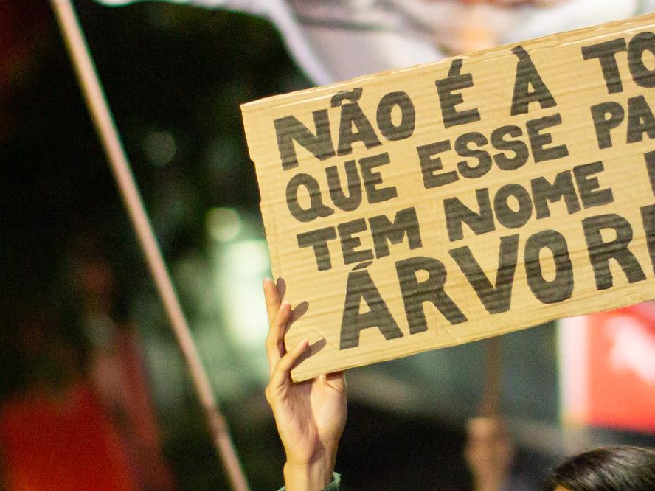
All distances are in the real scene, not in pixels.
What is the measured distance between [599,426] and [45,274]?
7.04 metres

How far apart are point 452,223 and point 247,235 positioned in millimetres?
10204

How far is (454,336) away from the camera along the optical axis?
2399 millimetres

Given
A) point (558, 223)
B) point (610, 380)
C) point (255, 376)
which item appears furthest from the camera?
point (255, 376)

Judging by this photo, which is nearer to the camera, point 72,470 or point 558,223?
point 558,223

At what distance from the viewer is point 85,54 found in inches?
157

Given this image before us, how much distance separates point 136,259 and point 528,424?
5522 millimetres

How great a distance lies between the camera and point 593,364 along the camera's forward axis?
575cm

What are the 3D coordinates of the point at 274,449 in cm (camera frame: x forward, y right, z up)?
(1259, -46, -181)

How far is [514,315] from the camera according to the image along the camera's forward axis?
2384 mm

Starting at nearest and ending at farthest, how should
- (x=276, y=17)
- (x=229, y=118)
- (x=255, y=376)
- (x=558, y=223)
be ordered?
(x=558, y=223)
(x=276, y=17)
(x=229, y=118)
(x=255, y=376)

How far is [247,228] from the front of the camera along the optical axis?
40.5 ft

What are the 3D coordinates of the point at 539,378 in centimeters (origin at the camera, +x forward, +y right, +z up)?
(1529, 234, -148)

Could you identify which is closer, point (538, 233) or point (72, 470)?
point (538, 233)

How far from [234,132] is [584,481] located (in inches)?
343

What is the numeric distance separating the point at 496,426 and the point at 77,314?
7798 millimetres

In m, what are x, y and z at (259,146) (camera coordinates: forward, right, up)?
(2.49, -0.12, 0.18)

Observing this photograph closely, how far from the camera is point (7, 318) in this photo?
12153 mm

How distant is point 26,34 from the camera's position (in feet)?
52.5

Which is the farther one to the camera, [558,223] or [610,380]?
[610,380]

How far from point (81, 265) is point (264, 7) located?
314 inches

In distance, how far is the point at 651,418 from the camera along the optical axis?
5.62 m

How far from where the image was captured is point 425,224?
245 centimetres
